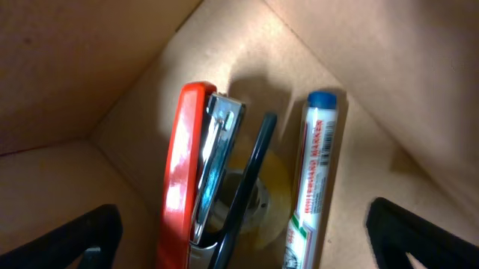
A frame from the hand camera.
In the approach direction, what's the distance between the fingertips and the yellow tape roll in m? Reply in plain English. -> To be level with the yellow tape roll, the gripper must still advance 0.021 m.
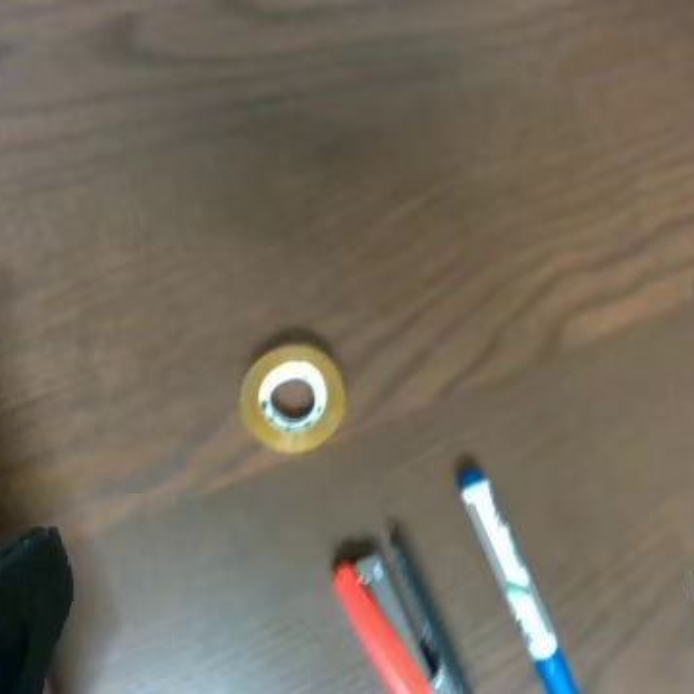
In the approach direction, what's the distance between the fingertips and the yellow tape roll in m? Reply in plain English. -> To be level with the yellow tape roll, the gripper must still advance 0.206 m.
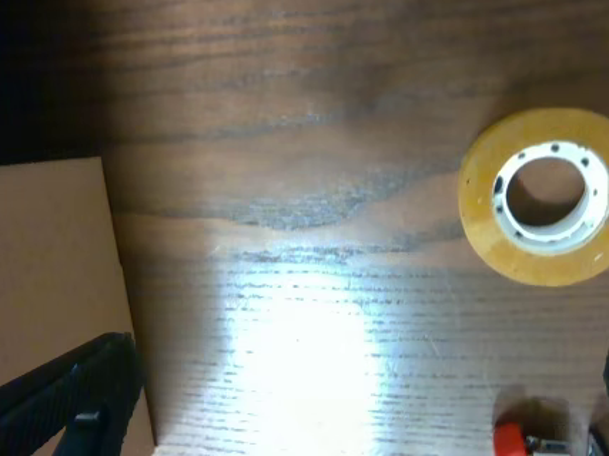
In the approach direction, what's the distance between the fingertips and the yellow tape roll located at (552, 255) in m? Reply in plain English. -> To be level with the yellow tape roll, the gripper must still advance 0.051 m.
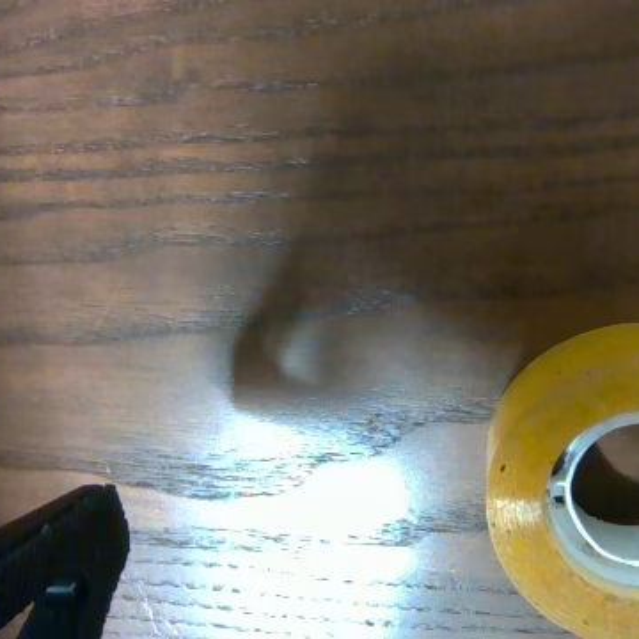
In the approach direction, what's the distance between the fingertips and the yellow tape roll in m? Reply in plain English. -> To be level with the yellow tape roll, the gripper must still advance 0.008 m.
